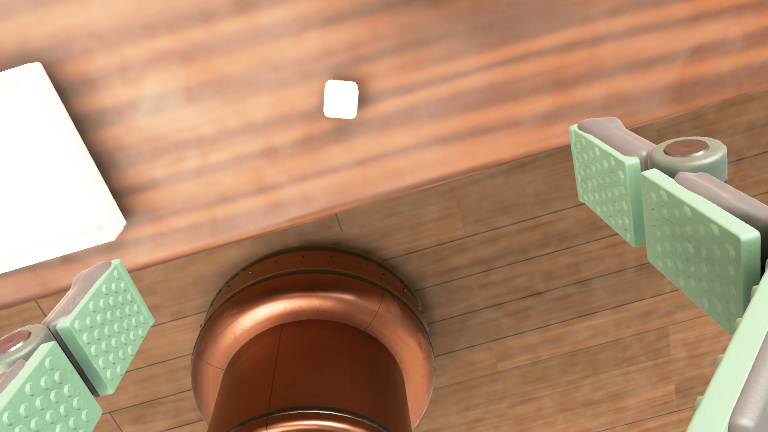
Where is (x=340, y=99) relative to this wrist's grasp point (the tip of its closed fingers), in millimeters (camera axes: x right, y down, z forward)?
(-18, -79, 192)

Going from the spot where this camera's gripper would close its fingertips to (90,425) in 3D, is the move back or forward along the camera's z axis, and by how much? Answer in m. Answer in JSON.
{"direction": "back", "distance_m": 0.034}

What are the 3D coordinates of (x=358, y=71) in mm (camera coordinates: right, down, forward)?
(-17, -98, 376)

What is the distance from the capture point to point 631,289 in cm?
134.2

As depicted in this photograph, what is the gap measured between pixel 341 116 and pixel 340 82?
0.075 feet

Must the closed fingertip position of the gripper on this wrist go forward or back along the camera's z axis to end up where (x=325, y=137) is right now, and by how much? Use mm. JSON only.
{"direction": "forward", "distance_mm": 223}

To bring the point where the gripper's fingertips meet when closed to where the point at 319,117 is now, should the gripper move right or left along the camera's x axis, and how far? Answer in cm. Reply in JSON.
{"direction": "left", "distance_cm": 3.5}

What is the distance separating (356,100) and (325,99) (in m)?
0.020

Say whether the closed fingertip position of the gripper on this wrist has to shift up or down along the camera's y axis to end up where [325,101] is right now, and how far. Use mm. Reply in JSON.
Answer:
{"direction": "up", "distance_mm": 78}

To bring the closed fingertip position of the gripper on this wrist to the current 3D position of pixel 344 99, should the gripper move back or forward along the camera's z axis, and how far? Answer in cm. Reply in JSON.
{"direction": "forward", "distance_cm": 19.2}

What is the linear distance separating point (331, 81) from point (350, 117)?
0.027 metres

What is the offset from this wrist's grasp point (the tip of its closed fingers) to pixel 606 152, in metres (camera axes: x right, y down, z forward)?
(0.066, -0.020, -0.030)

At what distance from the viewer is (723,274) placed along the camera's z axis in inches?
4.06

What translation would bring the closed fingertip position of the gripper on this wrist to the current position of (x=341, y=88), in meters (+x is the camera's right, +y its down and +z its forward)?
(-0.018, -0.086, 0.190)

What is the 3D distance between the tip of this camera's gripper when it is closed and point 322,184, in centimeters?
24.2

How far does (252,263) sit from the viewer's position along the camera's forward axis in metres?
1.192

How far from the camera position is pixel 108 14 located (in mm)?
351

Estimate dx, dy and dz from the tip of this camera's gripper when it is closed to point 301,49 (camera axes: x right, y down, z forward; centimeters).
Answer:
(-4.5, -11.4, 19.8)

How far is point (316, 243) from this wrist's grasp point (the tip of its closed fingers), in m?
1.071

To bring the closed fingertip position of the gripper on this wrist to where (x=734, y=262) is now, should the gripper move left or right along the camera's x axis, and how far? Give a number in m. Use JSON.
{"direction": "right", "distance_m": 0.072}
